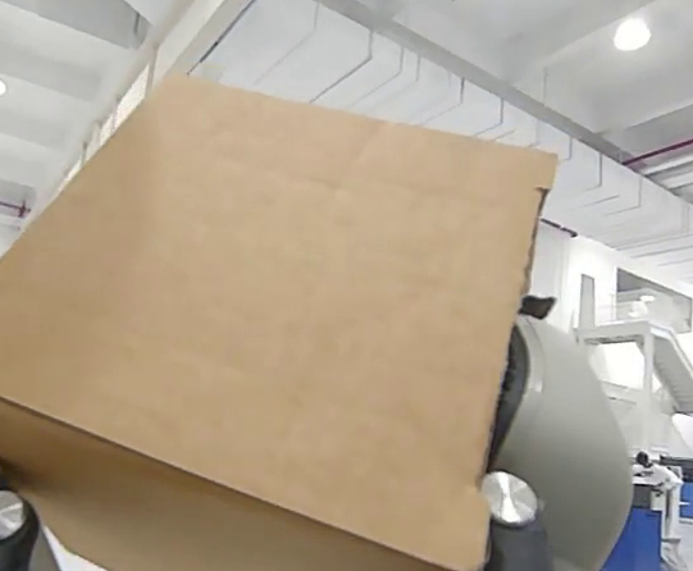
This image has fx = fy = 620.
measured depth of the spot at pixel <53, 515> = 9.9 cm.
the spot at pixel <39, 71> camera depth = 594.2 cm.
measured distance the spot at pixel <276, 56> to the spot at pixel <629, 172> = 398.1 cm.
farther item, the spot at pixel <290, 131> vs the spot at pixel <629, 172> = The spot at pixel <629, 172>.
true distance the spot at pixel <457, 323> to the spot at pixel <83, 530> = 7.3 cm.
